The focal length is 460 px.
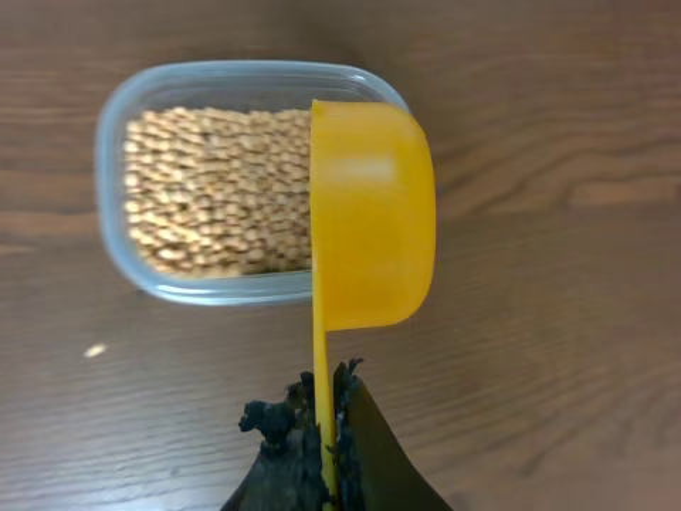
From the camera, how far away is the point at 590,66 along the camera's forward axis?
0.382m

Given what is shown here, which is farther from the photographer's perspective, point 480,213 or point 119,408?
point 480,213

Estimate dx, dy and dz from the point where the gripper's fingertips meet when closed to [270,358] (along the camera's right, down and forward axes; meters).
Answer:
(-0.038, 0.029, 0.188)

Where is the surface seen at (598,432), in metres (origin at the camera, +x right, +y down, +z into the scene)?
(0.180, 0.124, 0.331)

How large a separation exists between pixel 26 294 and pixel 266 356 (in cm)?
14.3

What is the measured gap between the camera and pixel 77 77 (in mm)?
277

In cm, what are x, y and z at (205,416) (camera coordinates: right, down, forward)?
(-8.0, 9.5, 26.8)

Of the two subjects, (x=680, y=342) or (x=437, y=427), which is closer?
(x=437, y=427)

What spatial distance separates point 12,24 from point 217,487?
1.014 ft

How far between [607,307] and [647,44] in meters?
0.232

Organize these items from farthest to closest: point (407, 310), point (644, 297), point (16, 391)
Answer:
point (644, 297) > point (16, 391) > point (407, 310)

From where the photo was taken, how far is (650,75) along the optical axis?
39.6 cm

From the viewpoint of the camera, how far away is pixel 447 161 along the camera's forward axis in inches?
13.14

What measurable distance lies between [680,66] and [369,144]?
43.7 cm

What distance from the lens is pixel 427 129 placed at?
0.334m

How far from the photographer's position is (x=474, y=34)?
358 mm

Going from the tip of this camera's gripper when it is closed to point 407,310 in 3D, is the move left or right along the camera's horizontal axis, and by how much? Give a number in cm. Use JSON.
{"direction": "right", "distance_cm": 2.2}

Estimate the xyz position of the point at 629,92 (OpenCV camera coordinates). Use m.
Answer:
(0.235, -0.133, 0.387)

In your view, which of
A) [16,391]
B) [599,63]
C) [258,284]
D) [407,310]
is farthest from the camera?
[599,63]

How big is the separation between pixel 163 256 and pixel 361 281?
14.3cm

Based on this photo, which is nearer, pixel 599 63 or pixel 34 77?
pixel 34 77

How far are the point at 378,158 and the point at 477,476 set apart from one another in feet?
0.900

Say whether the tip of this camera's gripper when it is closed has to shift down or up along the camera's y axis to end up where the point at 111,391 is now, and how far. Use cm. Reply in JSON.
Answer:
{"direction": "down", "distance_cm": 4.4}

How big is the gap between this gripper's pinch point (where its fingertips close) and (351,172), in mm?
53

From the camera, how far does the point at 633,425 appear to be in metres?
0.339

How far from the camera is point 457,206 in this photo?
33.0 centimetres

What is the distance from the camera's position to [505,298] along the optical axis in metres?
0.329
